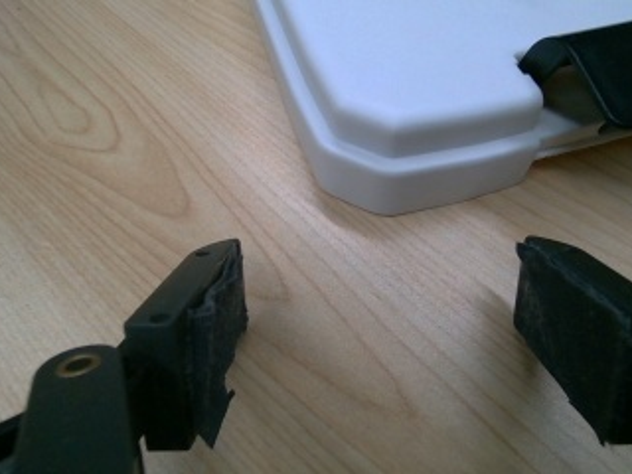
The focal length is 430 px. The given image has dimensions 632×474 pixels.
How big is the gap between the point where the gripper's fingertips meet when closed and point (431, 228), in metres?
0.021

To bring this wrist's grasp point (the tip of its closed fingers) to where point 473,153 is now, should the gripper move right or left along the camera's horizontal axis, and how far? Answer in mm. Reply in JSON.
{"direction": "right", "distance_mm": 24}

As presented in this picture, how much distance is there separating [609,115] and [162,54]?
149 millimetres

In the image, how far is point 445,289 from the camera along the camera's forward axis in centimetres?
11.2

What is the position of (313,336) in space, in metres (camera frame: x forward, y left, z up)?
(0.108, 0.001, -0.025)

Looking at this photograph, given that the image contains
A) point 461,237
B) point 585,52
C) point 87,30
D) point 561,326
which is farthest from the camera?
point 87,30

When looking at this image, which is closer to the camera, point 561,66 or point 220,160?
point 561,66

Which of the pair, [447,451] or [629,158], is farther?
[629,158]

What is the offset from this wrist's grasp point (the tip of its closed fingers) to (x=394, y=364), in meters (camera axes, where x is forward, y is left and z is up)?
(-0.009, -0.002, -0.024)

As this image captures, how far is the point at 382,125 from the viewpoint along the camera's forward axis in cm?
10.3

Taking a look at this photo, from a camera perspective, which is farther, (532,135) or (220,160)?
(220,160)

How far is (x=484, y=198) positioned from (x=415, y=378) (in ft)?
0.188

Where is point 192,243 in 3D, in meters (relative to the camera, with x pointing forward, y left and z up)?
(0.123, 0.034, -0.002)

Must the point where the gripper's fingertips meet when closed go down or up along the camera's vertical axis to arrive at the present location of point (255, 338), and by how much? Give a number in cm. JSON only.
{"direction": "down", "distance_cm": 1.9}

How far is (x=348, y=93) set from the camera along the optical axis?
0.107m

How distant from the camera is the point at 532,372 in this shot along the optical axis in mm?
100

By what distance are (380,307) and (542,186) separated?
0.209ft

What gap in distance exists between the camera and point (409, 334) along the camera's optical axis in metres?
0.106

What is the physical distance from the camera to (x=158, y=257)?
0.121 meters

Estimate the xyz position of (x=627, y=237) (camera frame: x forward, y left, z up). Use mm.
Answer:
(116, -89, 0)

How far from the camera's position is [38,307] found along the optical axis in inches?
4.56

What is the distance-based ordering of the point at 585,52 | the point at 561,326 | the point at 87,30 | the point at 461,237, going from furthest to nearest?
the point at 87,30, the point at 461,237, the point at 585,52, the point at 561,326

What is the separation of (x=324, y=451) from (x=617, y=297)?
66mm

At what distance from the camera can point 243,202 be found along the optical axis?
129mm

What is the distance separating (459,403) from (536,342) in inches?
0.98

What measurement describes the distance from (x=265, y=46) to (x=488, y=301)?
113 millimetres

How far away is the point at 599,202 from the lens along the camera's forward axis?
4.80 inches
